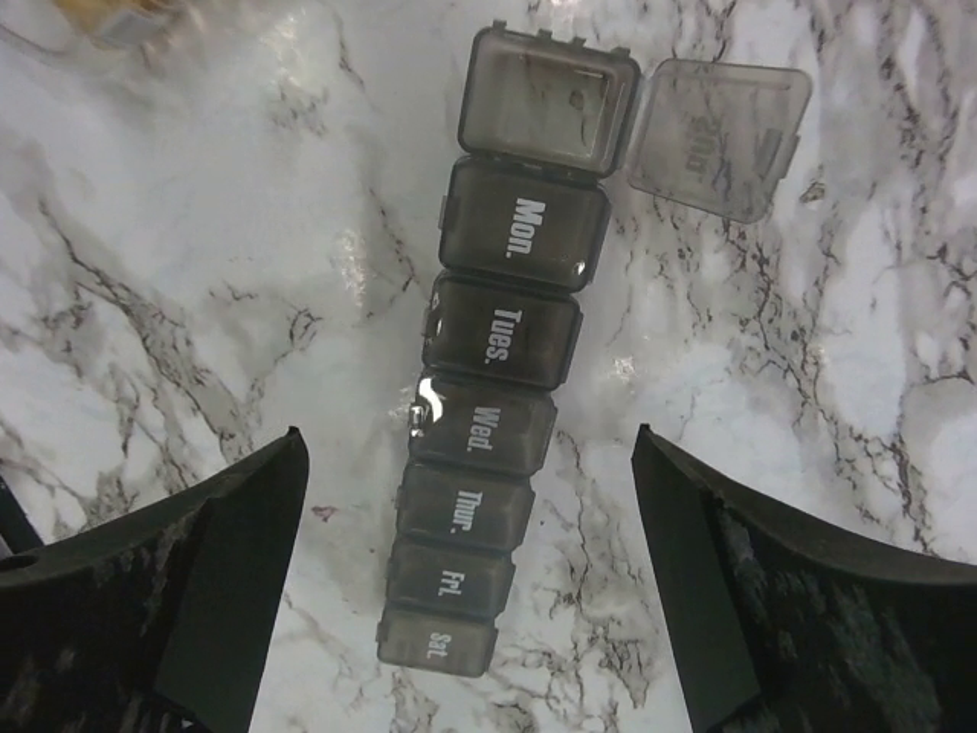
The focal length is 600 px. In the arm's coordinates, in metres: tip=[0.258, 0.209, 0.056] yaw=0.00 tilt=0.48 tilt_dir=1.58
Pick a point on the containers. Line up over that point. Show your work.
Containers: at (493, 413)
Where the gripper would land: (471, 414)
Error right in the image ≈ 0.006 m
Error up in the image ≈ 0.000 m
Image right, in the arm's axes = (cos(yaw), sin(yaw)) = (cos(0.00), sin(0.00)) = (1.000, 0.000)
Image up, in the arm's axes = (-sin(yaw), cos(yaw)) = (0.000, 1.000)
Move = error right × image right + error up × image up = 0.006 × (1.000, 0.000) + 0.000 × (0.000, 1.000) = (0.006, 0.000) m
New position = tip + move = (0.258, 0.209) + (0.006, 0.000) = (0.264, 0.209) m
Length of the move = √(0.006² + 0.000²) = 0.006 m
Lined up before the move (within 0.02 m)? 0.006 < 0.02, so yes
